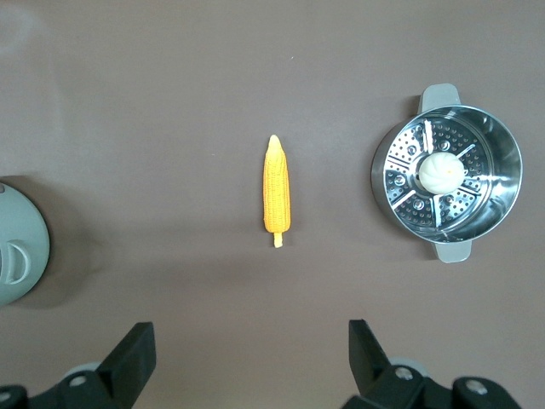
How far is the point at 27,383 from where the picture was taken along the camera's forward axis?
2.201 ft

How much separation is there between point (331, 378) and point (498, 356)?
13.26 inches

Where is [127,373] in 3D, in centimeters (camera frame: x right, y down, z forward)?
(-5.5, 6.3, 12.2)

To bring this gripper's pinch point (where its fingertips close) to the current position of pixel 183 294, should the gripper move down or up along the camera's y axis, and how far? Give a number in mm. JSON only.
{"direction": "down", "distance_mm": 115}

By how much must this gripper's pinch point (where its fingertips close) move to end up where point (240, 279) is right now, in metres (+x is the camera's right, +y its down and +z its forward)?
(-0.056, 0.085, 0.482)

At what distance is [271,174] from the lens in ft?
1.934

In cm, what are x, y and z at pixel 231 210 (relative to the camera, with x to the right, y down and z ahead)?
(-8.4, 1.0, 63.5)

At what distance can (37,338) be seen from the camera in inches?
26.08

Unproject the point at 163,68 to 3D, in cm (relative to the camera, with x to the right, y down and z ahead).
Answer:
(-20.9, -25.7, 61.3)

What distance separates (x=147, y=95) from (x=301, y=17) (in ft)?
1.052

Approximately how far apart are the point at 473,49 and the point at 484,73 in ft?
0.158

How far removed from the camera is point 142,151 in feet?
2.058

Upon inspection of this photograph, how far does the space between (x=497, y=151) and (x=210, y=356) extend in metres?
0.661

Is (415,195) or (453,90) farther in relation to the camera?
(415,195)

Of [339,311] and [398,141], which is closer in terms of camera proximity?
[398,141]

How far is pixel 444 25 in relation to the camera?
1.960 ft

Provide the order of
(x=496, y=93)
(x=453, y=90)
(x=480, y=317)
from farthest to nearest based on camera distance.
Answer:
1. (x=480, y=317)
2. (x=496, y=93)
3. (x=453, y=90)

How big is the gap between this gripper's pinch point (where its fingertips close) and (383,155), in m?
0.471

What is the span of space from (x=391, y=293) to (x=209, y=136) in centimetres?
46.6

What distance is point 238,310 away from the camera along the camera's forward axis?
0.651 metres

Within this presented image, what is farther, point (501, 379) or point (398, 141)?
point (501, 379)

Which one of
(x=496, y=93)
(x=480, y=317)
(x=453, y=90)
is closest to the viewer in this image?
(x=453, y=90)

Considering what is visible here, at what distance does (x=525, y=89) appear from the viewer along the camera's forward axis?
60.5 centimetres

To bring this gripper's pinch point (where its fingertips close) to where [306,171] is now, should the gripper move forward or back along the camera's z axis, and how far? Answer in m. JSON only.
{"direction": "forward", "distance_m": 0.463}

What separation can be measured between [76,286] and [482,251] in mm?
803

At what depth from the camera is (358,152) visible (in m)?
0.622

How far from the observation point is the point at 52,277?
25.63 inches
